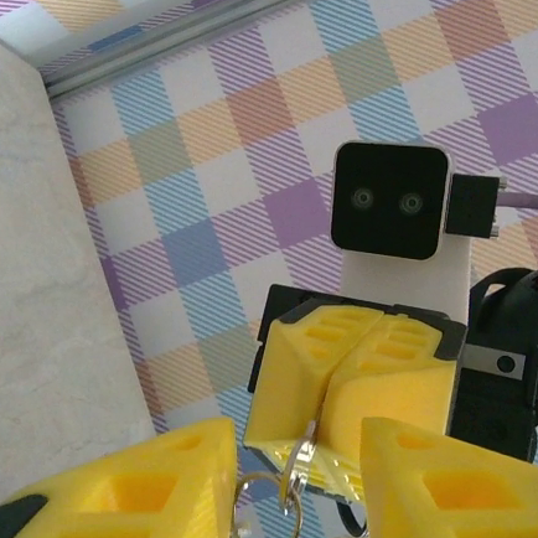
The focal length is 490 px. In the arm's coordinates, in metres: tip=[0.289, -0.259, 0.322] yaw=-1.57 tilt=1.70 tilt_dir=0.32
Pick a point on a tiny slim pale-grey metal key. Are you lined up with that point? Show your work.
Tiny slim pale-grey metal key: at (299, 463)
Going straight down, the gripper lands at: (298, 442)
Error right in the picture ≈ 0.005 m
Error up in the picture ≈ 0.001 m
Picture right, in the arm's axes = (cos(yaw), sin(yaw)) = (cos(-1.57), sin(-1.57)) = (0.001, -1.000)
Picture up, in the arm's axes = (-sin(yaw), cos(yaw)) = (1.000, 0.001)
Move = error right · picture right + error up · picture up = 0.005 · (0.001, -1.000) + 0.001 · (1.000, 0.001) = (0.001, -0.005) m
New position = tip + move = (0.289, -0.259) + (0.001, -0.005) = (0.290, -0.264) m
Distance to move = √(0.001² + (-0.005)²) = 0.005 m
Lined up (within 0.02 m)? 0.005 < 0.02, so yes
